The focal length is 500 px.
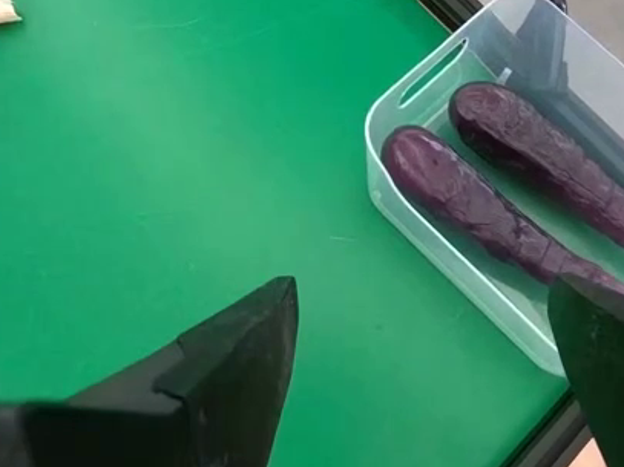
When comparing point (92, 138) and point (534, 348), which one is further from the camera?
point (92, 138)

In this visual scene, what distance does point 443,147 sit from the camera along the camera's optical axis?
275 mm

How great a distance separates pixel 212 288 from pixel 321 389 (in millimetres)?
87

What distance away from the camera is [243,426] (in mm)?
78

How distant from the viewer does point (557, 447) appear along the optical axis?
0.274 m

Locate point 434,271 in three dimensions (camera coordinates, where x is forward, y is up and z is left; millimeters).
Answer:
(303, -24, -77)

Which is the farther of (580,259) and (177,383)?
(580,259)

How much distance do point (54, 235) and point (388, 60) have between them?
0.241 metres

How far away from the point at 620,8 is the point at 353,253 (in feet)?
4.773

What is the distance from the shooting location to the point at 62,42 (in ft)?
1.128

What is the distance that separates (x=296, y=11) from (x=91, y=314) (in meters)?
0.239

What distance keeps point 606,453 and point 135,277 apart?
27.3cm

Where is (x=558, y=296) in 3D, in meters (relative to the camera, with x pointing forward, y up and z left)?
(0.096, -0.013, -0.050)

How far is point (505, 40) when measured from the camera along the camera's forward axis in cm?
28.8

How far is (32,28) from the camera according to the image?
0.346m

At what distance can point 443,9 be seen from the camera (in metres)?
0.338

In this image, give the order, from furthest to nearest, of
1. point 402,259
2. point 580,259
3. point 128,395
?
point 402,259 → point 580,259 → point 128,395

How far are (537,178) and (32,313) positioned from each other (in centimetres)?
30.6

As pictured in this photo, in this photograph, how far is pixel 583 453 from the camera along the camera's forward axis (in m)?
0.271

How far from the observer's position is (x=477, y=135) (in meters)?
0.289

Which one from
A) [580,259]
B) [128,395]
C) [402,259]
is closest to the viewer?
[128,395]

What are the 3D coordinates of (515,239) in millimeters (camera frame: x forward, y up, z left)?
(269, -4, -115)

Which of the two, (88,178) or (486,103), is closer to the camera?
(486,103)
